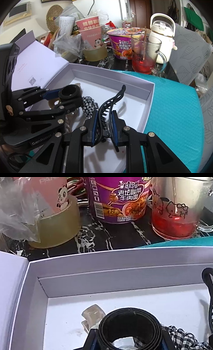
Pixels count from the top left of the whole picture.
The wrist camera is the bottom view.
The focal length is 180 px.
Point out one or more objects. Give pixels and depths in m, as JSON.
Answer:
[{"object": "tape roll", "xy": [57, 225], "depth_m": 0.259}, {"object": "purple noodle bowl", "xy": [119, 186], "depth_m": 0.248}, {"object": "open white box", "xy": [128, 257], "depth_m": 0.157}, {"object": "rolled black strap", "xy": [130, 345], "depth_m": 0.124}]

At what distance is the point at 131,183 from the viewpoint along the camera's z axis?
0.246 metres

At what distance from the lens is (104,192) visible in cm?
25.9

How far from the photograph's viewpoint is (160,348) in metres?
0.094

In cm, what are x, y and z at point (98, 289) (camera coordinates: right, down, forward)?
(-0.9, 2.6, 18.1)

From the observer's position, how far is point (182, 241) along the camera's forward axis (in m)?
0.238

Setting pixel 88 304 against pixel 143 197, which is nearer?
pixel 88 304

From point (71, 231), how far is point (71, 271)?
13.0 centimetres

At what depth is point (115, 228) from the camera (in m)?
0.295

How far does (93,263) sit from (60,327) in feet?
0.231

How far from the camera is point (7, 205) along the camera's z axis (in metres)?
0.162

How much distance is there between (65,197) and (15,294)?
0.596 feet

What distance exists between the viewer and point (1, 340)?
0.316ft

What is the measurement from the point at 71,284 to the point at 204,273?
128 millimetres

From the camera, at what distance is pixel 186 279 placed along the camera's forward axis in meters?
0.177

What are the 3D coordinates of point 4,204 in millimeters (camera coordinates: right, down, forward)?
(-106, -64, 158)

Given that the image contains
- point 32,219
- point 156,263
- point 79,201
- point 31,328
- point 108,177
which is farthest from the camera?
point 79,201

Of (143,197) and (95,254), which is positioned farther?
(143,197)
